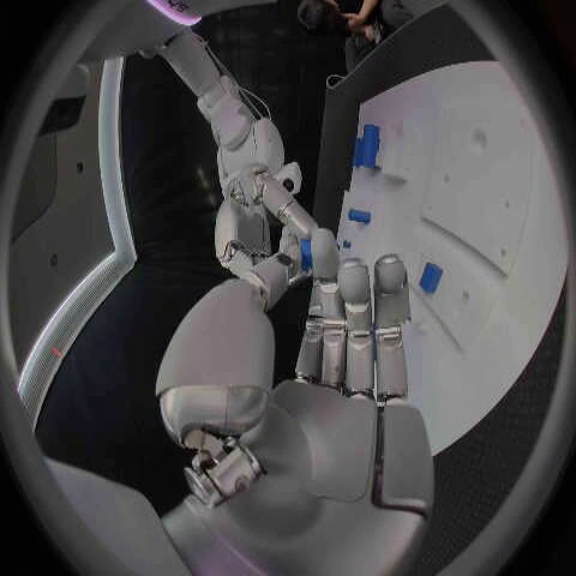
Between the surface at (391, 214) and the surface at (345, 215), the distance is 6.0 in.
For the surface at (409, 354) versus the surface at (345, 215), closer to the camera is the surface at (409, 354).
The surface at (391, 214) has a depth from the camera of 8.1 in.
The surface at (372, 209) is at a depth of 9.9 in.
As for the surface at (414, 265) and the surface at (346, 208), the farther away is the surface at (346, 208).
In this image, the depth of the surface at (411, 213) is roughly 6.6 in.
